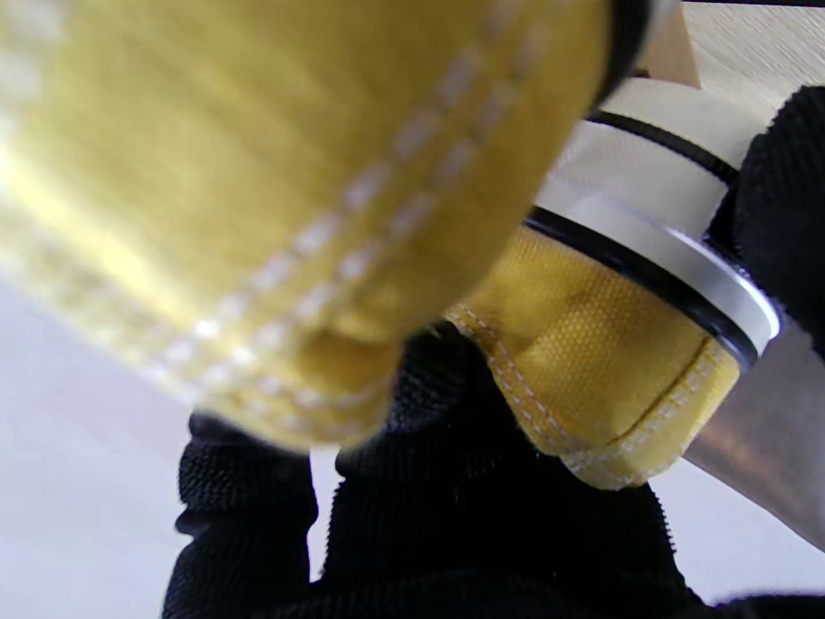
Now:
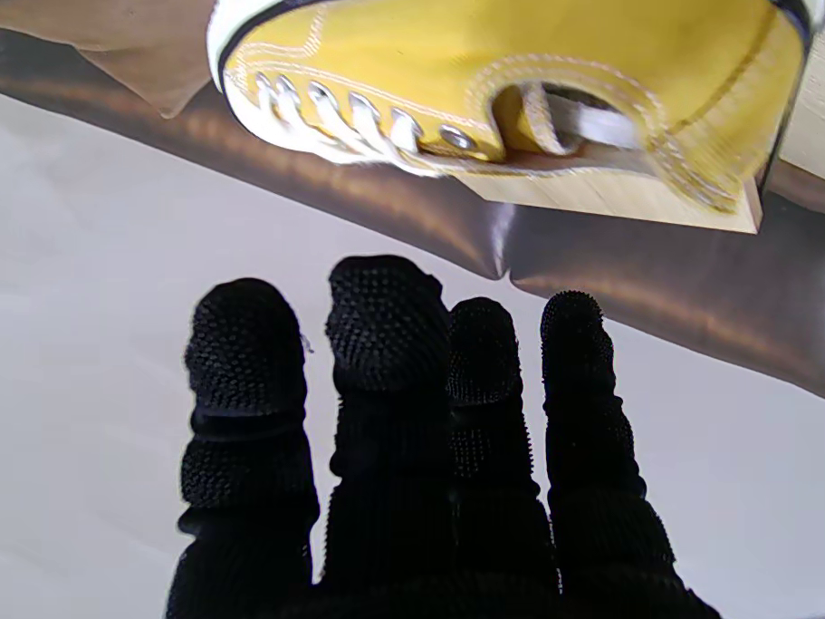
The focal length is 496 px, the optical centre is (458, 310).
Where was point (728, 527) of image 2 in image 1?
out of view
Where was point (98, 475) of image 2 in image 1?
out of view
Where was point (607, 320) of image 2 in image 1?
hidden
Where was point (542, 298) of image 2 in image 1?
hidden
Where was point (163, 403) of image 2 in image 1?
[21, 353]
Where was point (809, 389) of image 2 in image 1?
[792, 528]
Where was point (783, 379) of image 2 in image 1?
[764, 509]
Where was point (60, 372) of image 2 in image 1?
out of view
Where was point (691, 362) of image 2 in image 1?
hidden
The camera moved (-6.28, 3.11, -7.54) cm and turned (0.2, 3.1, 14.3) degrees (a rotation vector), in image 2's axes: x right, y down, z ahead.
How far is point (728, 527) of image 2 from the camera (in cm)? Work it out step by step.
Same point in image 1: out of view, so can't triangulate
Depth ≈ 46.2 cm
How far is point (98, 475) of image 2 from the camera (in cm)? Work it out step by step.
Same point in image 1: out of view, so can't triangulate
Depth ≈ 37.6 cm
